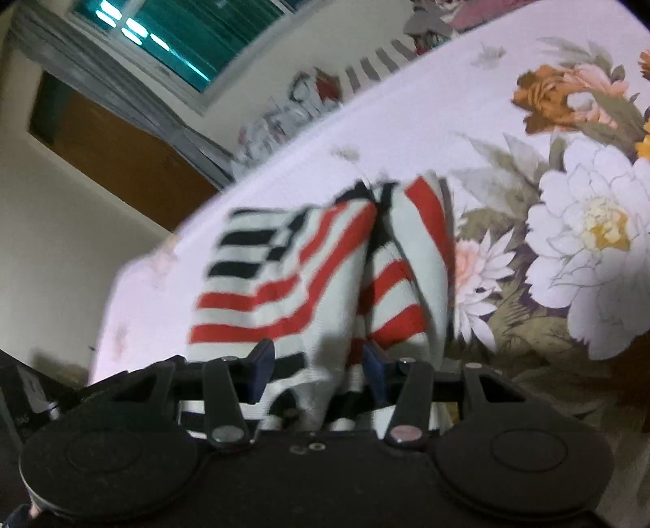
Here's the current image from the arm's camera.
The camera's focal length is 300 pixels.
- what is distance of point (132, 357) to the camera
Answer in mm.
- 566 mm.
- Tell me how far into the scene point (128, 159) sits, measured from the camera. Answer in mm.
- Roughly 1922 mm from the viewpoint.
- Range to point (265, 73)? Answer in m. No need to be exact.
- Its depth is about 1.50 m.
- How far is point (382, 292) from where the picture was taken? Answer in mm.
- Close to 194 mm.
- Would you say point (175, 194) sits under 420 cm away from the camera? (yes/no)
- Yes.
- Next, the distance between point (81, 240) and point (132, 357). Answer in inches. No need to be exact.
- Estimated: 86 in.
